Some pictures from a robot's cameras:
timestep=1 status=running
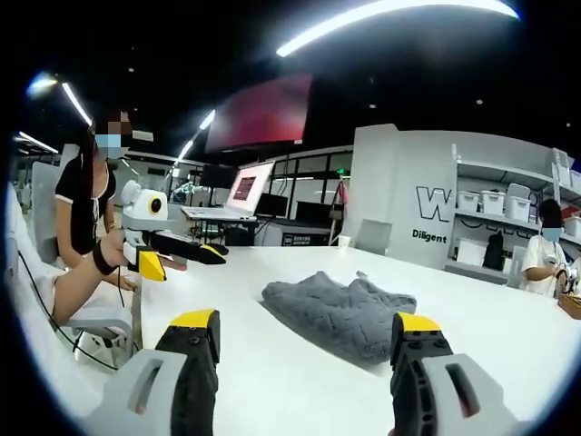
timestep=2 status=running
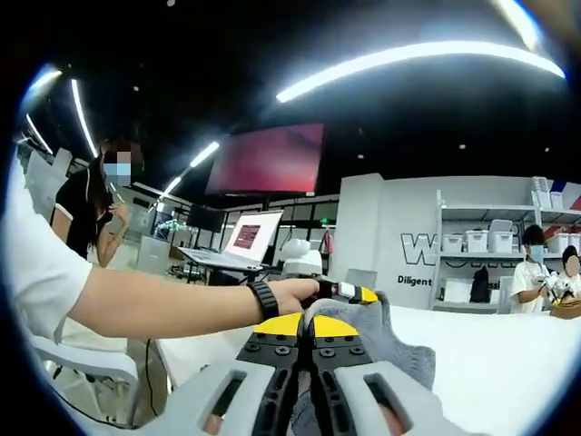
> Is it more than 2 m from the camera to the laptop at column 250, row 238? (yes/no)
no
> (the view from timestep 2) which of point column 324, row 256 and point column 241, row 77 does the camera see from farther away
point column 324, row 256
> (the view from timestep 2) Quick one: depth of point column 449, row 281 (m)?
1.69 m
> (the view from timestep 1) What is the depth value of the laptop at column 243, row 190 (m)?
0.84 m
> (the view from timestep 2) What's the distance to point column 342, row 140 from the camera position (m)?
2.60 m
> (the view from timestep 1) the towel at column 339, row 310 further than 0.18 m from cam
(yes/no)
yes
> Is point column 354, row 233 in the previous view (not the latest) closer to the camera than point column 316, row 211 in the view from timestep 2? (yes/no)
yes
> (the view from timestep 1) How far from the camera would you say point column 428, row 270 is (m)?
0.83 m
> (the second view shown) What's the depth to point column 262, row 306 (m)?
0.22 m
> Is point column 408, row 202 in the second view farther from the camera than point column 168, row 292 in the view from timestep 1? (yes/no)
yes
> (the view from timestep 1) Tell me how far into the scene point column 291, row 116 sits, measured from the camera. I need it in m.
0.64 m
